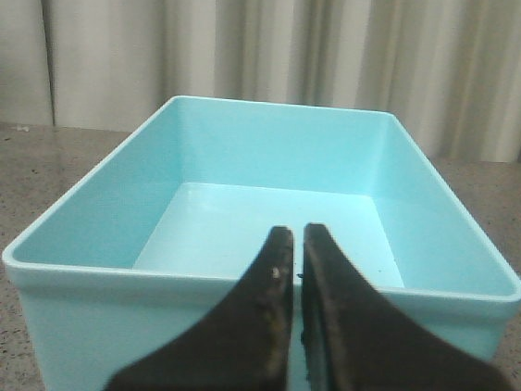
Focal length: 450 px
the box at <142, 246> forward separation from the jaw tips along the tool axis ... 24.2 cm
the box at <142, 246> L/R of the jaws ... left
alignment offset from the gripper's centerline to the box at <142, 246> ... left by 12.7 cm and down by 14.2 cm
